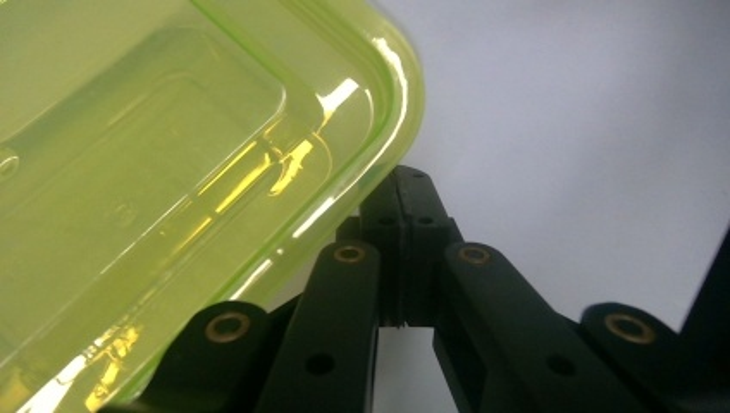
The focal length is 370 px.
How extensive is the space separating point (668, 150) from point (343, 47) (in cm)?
12.7

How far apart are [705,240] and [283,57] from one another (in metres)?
0.161

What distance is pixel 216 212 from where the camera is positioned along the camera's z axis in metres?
0.116

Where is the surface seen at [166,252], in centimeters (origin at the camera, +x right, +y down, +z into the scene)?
(-6.1, 1.4, 11.5)

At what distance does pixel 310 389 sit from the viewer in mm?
47

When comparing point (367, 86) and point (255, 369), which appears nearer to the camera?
point (255, 369)

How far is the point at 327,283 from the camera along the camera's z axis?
0.068 meters

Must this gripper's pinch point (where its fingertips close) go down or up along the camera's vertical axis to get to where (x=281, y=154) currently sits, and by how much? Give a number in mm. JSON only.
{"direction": "up", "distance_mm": 23}

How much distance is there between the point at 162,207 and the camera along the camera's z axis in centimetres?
11.9

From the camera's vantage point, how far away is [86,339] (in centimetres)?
9.7

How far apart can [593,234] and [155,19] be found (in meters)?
0.171

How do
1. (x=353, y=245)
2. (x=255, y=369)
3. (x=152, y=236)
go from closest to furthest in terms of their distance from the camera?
(x=255, y=369)
(x=353, y=245)
(x=152, y=236)

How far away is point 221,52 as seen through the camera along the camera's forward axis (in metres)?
0.131

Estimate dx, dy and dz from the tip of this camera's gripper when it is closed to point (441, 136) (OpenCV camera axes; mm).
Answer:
(17, -31, 18)

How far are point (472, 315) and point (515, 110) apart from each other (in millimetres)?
99

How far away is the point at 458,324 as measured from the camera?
2.82 inches

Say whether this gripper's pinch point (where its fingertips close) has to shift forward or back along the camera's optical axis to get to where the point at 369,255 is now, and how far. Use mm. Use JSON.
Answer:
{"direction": "back", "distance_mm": 36}

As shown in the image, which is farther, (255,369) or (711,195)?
(711,195)

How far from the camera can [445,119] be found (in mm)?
133

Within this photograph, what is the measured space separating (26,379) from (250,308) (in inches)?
2.98

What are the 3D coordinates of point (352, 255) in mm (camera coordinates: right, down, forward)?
(-2, 10, 78)

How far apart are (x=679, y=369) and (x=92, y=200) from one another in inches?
5.83

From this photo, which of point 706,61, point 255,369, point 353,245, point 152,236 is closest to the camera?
point 255,369

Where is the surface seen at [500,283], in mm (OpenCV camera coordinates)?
(25, 14, 67)

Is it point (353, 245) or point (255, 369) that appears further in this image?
point (353, 245)

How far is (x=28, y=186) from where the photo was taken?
4.56 inches

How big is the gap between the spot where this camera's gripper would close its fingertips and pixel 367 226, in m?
0.030
